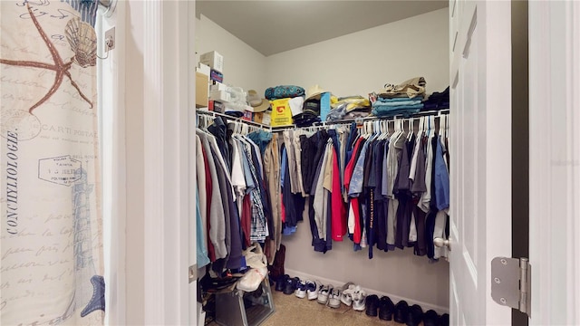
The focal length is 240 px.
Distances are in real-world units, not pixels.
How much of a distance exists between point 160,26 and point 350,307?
2365 millimetres

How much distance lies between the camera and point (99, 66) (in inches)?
26.1

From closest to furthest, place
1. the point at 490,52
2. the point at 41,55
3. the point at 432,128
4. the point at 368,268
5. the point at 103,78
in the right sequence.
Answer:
1. the point at 490,52
2. the point at 41,55
3. the point at 103,78
4. the point at 432,128
5. the point at 368,268

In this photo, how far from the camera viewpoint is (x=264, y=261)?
6.67ft

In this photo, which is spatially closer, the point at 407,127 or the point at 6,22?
the point at 6,22

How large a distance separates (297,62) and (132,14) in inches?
91.8

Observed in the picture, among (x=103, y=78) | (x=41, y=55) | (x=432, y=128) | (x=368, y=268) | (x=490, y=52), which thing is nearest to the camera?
(x=490, y=52)

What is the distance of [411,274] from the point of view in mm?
2092

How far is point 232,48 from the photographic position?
2.54 meters

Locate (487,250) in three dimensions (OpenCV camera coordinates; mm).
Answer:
(362, 161, 446)

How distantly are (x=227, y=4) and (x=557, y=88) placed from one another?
2.33 metres

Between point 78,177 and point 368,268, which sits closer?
point 78,177

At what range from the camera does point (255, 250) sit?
2.08 metres

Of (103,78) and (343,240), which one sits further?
(343,240)

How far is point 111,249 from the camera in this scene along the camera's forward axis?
0.66 metres

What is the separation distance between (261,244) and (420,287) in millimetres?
1418

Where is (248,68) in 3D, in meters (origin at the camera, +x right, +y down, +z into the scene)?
(-0.47, -1.08, 2.76)

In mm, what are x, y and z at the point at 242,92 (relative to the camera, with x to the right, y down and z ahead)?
(-432, -637, 2203)

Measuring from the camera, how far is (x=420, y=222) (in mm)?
1790

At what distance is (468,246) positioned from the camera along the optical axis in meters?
0.64

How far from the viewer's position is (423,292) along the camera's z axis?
2043 mm

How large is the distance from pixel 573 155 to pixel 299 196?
2093 millimetres

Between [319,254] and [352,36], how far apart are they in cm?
229
